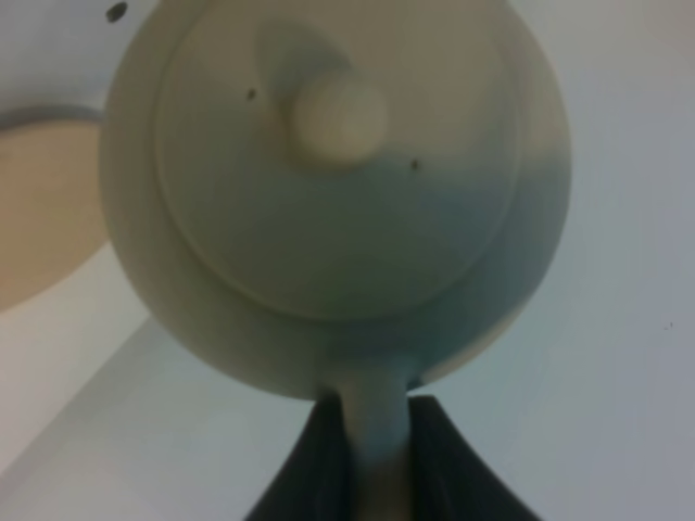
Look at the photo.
### What is the depth value of point (591, 496)? Tell me briefly.
That's 39.2cm.

### how far point (591, 496) from point (325, 450)
Tell me briefly.
Around 35.0cm, point to point.

### Which object, point (97, 61) or point (572, 423), has more distance to the camera? Tell me briefly.
Point (572, 423) is farther.

### Is the camera closer to point (90, 63) than to point (421, 504)? Answer yes or no.
no

### Quick one: depth of point (121, 33)? Tell me briefly.
I'd estimate 20.6cm.

### please estimate depth for point (325, 450)
Tell me briefly.
It's 9.5cm away.

